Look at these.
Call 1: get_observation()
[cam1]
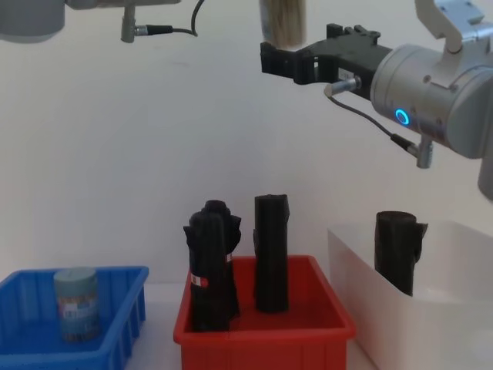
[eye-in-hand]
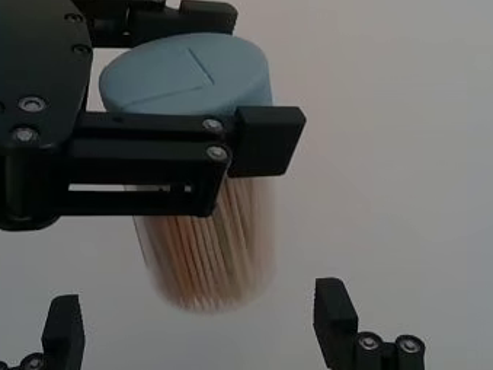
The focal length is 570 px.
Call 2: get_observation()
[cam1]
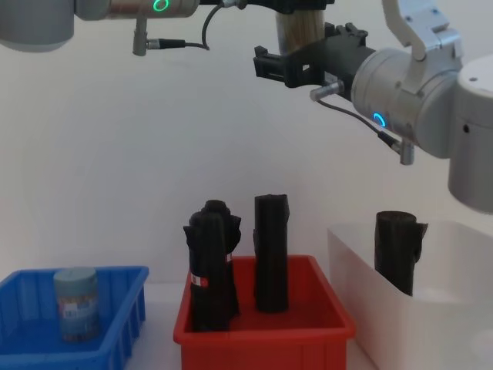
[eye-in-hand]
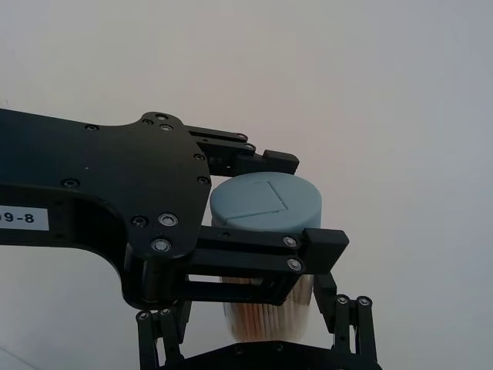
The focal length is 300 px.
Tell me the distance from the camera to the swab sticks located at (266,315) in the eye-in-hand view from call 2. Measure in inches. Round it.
6 inches
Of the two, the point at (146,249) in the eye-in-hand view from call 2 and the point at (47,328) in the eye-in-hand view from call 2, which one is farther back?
The point at (47,328) in the eye-in-hand view from call 2
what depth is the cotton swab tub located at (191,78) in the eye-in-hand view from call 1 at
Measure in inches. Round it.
6 inches
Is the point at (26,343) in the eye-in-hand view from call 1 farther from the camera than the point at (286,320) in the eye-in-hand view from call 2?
Yes
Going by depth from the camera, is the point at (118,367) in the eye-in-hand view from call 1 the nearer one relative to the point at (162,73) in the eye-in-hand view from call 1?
No
